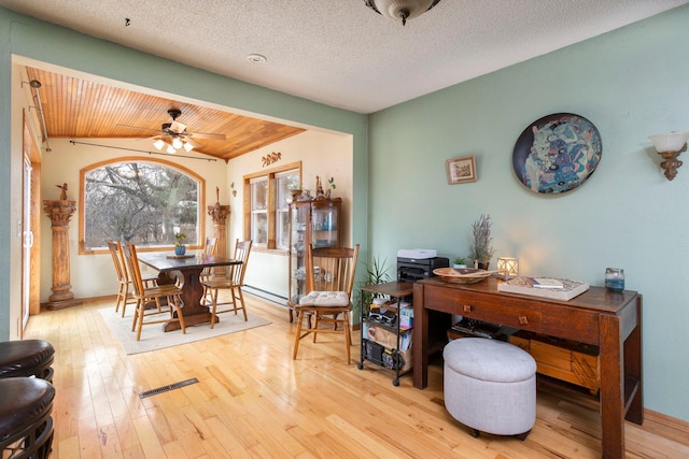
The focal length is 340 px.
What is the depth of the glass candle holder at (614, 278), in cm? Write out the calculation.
Edge pixels: (615, 267), (615, 291)
Real size ≈ 14.8 cm
Apparent size = 291 - 267 = 24 px
Distance = focal length × real size / apparent size = 340 × 14.8 / 24 = 209.7 cm
